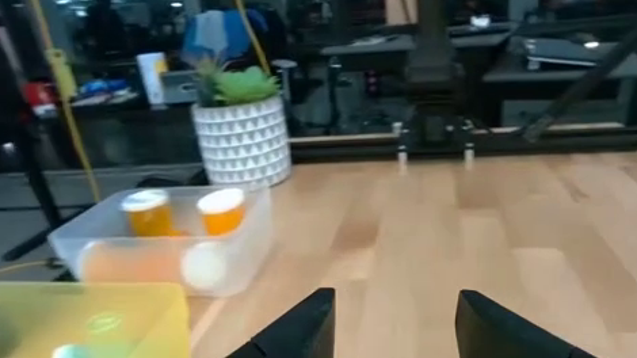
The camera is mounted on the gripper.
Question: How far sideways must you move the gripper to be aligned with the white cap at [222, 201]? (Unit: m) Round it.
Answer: Left by 0.15 metres

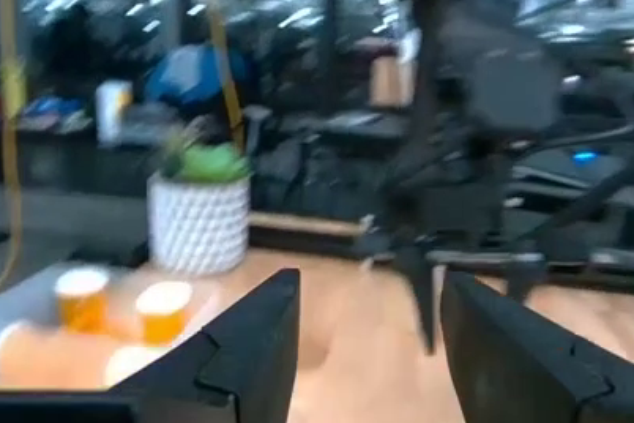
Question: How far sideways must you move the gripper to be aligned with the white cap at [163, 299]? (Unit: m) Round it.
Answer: Left by 0.17 metres

